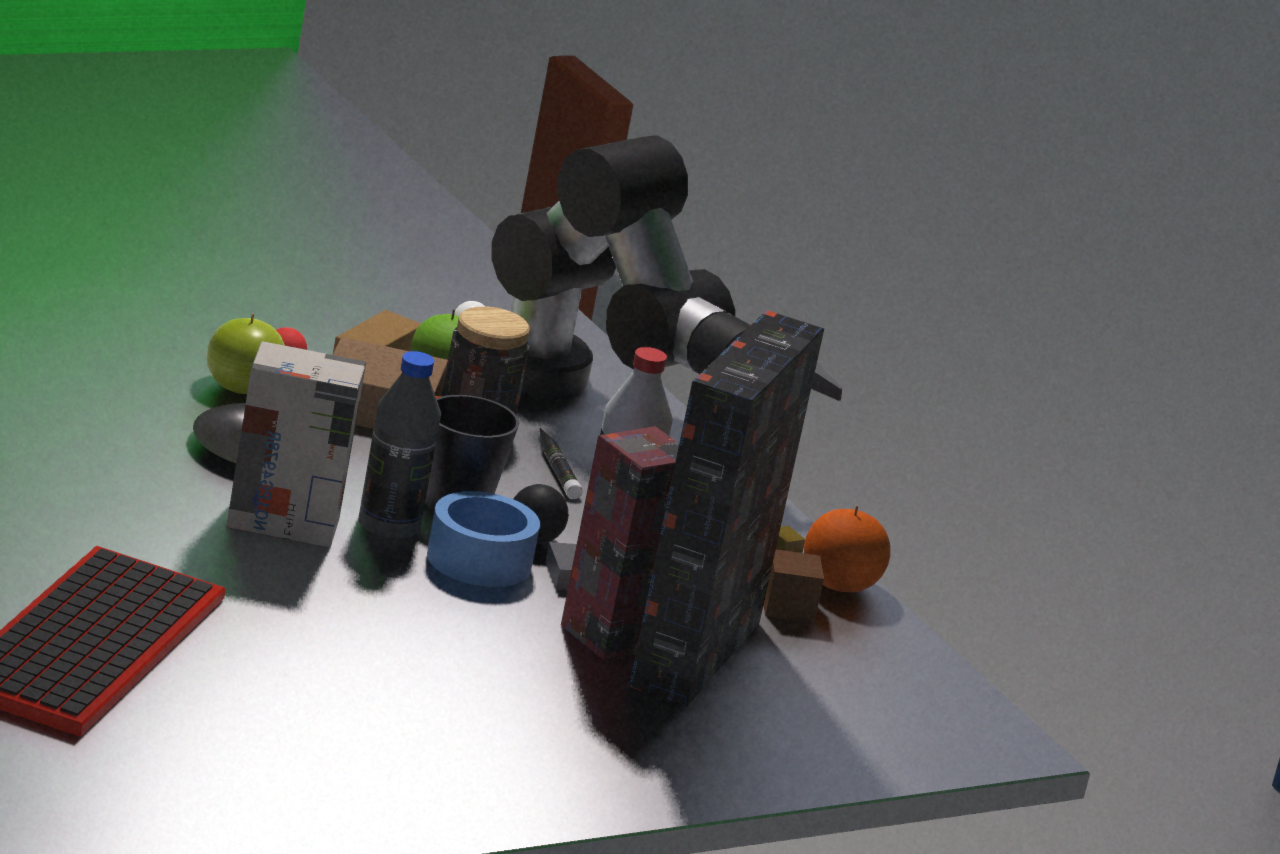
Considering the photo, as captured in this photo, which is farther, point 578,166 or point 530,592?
point 578,166

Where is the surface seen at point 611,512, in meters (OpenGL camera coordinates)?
(-0.026, -0.077, -3.857)

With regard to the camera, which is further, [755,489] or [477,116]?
[477,116]

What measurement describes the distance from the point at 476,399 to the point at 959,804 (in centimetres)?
65.3

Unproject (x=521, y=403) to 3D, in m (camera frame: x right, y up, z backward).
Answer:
(-0.121, 0.024, -4.360)

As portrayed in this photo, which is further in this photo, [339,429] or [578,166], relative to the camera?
[578,166]

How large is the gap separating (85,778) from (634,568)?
0.579m

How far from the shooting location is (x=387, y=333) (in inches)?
172.55

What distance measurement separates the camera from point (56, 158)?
4713 millimetres

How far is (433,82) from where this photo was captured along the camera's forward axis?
24.024 feet

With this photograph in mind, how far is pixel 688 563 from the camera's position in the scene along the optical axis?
3.793 metres

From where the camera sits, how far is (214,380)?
4.277 metres

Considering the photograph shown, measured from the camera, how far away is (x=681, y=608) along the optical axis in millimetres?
3811

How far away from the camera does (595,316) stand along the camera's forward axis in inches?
257.96

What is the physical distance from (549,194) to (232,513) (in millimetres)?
2226

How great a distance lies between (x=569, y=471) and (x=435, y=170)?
2.817m

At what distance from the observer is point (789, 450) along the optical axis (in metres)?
3.908

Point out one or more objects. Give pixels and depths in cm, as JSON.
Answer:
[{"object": "box", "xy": [725, 506], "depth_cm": 376.0}, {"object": "bottle", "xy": [401, 452], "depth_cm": 400.0}]
